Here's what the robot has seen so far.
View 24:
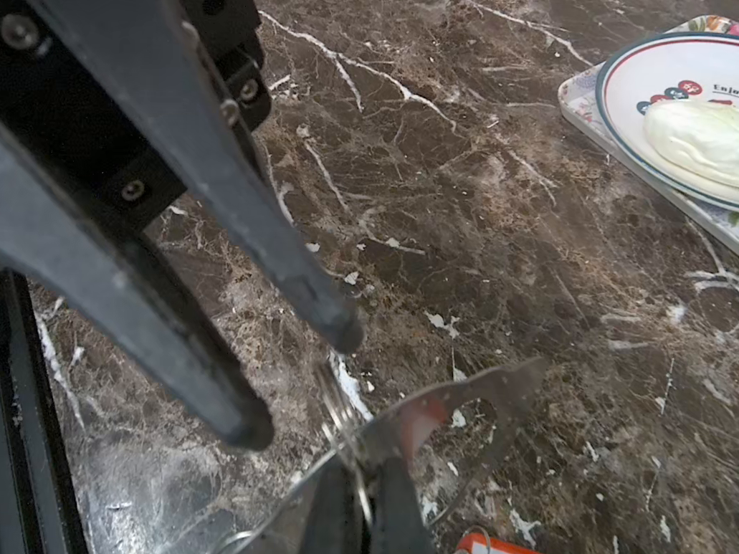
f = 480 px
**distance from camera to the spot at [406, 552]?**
7 cm

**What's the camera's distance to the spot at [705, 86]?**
40 cm

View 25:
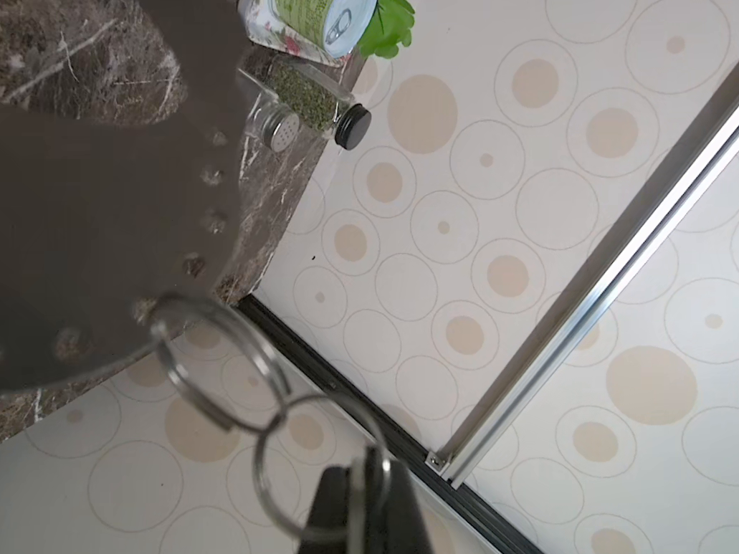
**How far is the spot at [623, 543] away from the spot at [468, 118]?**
62 cm

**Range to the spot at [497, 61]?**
62 cm

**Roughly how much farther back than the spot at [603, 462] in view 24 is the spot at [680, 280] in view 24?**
5 cm

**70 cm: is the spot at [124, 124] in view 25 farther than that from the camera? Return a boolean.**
false

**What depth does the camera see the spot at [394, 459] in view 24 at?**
9 cm

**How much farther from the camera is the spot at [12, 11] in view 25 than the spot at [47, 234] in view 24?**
16 cm

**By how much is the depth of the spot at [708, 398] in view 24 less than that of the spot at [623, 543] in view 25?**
47 cm

